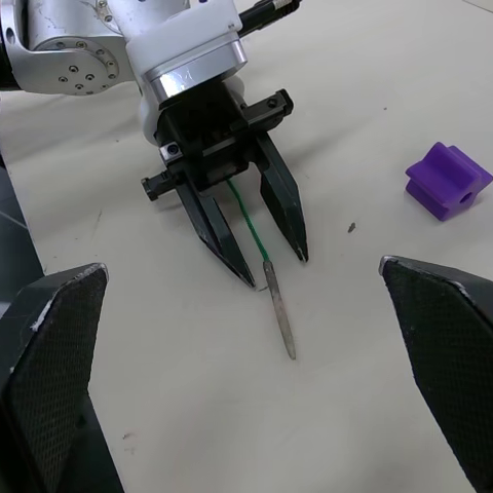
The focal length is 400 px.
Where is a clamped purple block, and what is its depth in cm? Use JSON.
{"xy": [447, 180], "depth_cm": 21.3}
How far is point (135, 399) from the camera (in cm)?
19.0
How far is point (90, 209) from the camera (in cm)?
27.1
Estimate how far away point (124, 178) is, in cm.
28.3
